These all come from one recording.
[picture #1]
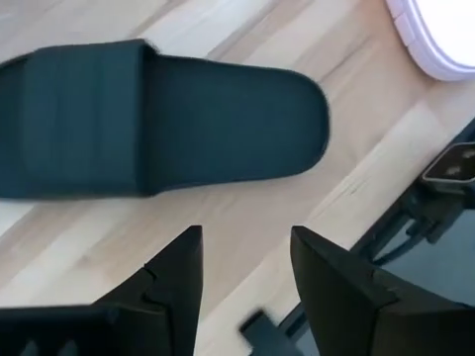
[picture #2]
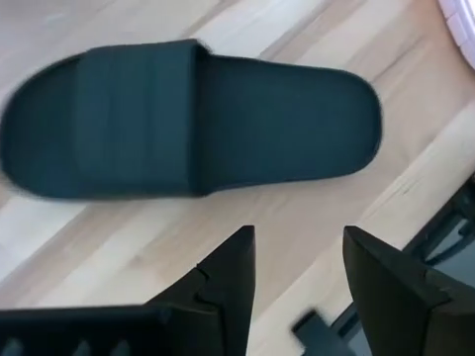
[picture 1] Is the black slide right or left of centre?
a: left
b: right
a
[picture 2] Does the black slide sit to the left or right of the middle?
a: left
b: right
a
